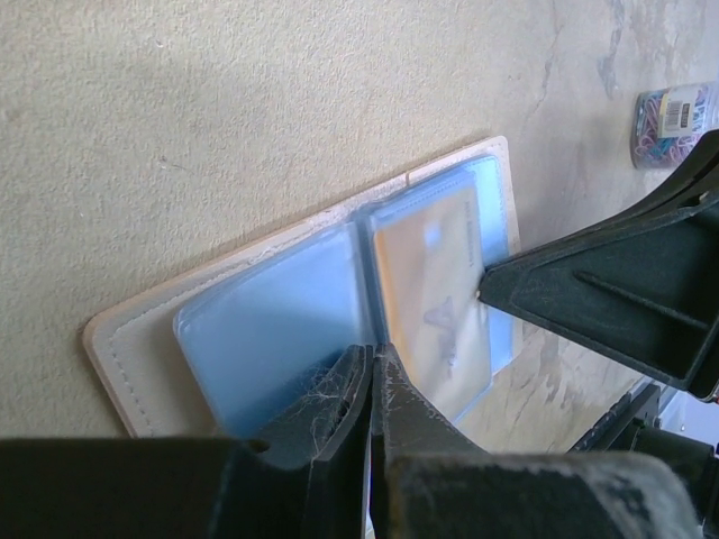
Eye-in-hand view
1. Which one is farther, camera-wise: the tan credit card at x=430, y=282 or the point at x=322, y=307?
The tan credit card at x=430, y=282.
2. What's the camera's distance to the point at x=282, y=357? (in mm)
128 millimeters.
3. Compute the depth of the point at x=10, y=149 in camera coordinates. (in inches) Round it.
3 inches.
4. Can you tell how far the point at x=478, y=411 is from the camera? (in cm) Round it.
22 centimeters.
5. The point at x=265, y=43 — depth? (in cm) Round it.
12 centimeters.
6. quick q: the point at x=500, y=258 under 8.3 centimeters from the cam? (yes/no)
No.
